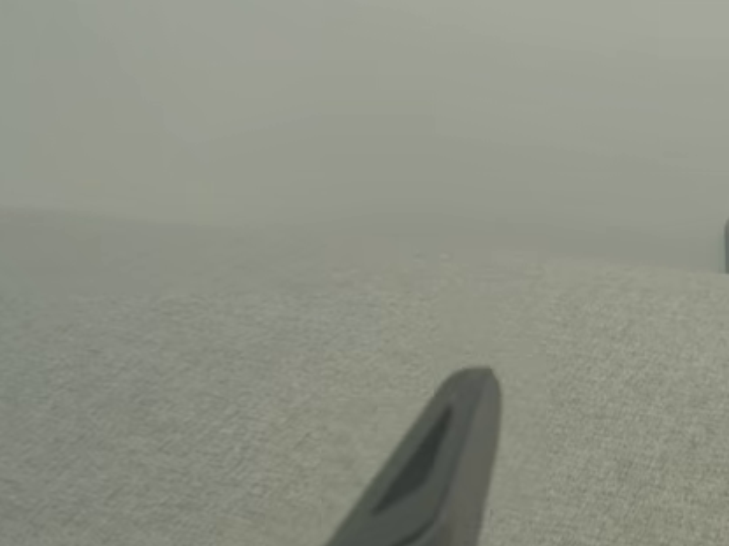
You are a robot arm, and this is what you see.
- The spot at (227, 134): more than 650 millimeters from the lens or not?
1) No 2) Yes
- 2
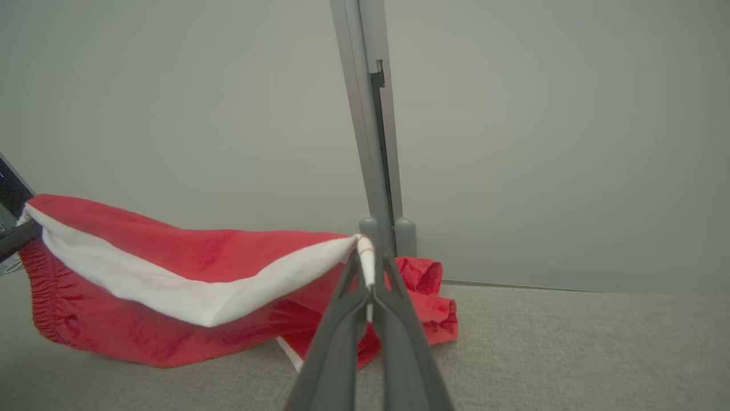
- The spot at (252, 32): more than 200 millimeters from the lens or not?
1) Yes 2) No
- 1
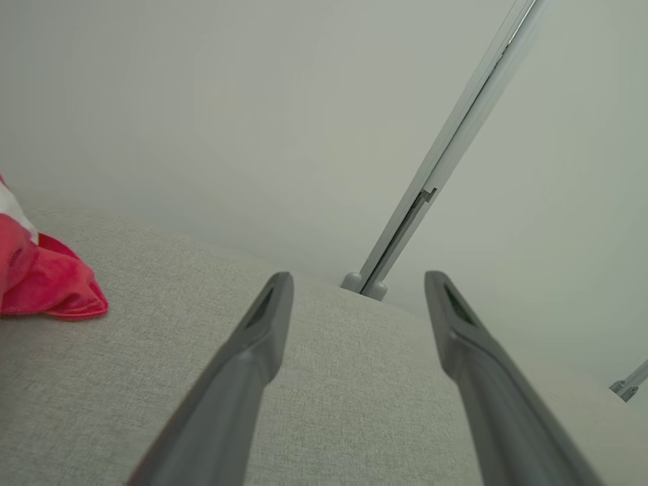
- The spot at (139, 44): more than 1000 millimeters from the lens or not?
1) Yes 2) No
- 2
